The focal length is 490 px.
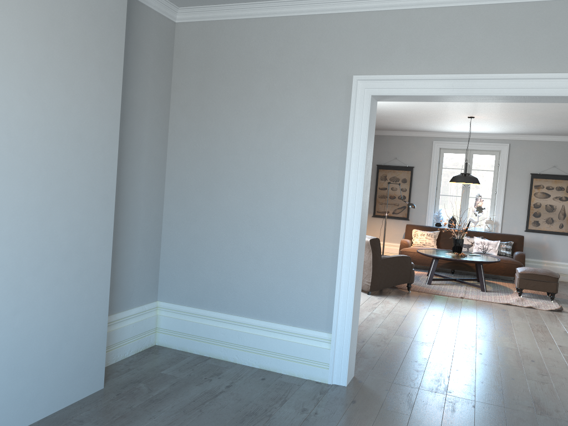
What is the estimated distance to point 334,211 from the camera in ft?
11.6

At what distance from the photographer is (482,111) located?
24.1 ft

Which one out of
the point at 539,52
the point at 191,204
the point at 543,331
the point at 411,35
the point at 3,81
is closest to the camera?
the point at 3,81

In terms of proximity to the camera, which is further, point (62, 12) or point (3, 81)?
point (62, 12)

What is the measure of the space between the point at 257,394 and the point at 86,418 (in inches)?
41.8

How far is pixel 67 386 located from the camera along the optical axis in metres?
2.89

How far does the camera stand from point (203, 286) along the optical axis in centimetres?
395

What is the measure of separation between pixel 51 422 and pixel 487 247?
802cm

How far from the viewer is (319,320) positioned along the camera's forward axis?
3.60m

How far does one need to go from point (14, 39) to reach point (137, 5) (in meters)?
1.38

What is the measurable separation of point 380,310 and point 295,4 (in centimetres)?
372

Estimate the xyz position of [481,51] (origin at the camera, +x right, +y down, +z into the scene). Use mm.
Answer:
(1269, -1020, 3165)

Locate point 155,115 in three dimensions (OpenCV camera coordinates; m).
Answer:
(-1.01, -0.75, 3.88)

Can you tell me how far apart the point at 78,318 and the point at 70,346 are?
0.54 feet

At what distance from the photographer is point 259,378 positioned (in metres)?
3.55

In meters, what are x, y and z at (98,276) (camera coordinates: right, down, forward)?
(-1.15, 0.41, 3.05)

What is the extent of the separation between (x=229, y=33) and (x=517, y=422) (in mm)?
3408

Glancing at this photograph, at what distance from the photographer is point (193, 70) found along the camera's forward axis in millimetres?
3952

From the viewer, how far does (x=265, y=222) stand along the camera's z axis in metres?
3.74

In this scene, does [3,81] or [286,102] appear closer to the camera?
[3,81]

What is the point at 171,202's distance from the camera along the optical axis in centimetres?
405

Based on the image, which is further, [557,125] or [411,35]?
[557,125]

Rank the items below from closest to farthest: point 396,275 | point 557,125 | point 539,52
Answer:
point 539,52
point 396,275
point 557,125
